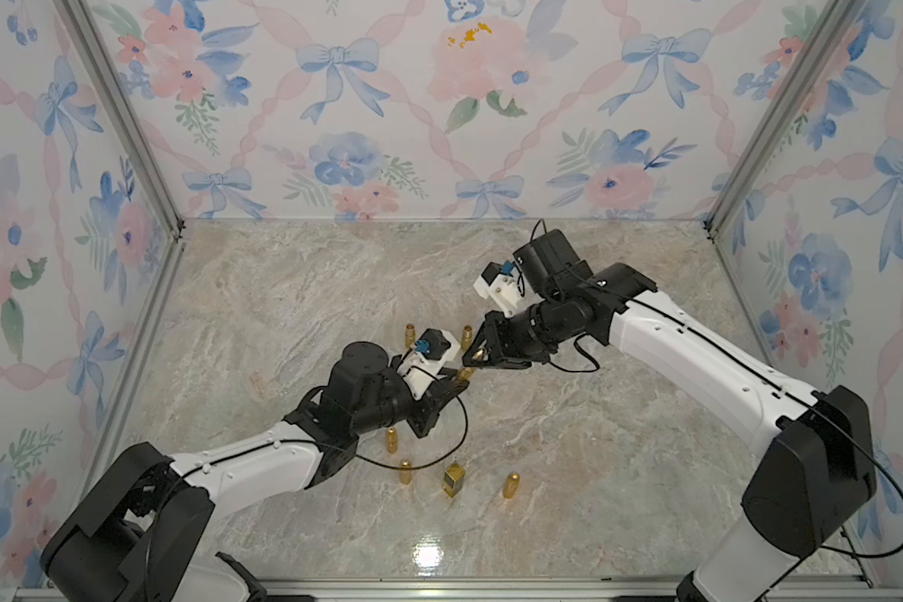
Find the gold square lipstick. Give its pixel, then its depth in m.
(454, 476), 0.825 m
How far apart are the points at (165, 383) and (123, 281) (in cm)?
23.9
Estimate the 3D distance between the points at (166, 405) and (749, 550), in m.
0.854
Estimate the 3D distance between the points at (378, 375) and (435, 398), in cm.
10.9
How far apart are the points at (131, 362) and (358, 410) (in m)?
0.616
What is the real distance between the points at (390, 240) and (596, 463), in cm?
59.1
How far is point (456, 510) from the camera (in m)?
0.859
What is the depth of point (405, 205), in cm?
123.8
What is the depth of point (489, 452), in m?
0.916
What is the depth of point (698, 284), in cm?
113.2
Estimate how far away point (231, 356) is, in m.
1.029
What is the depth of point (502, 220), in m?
1.257
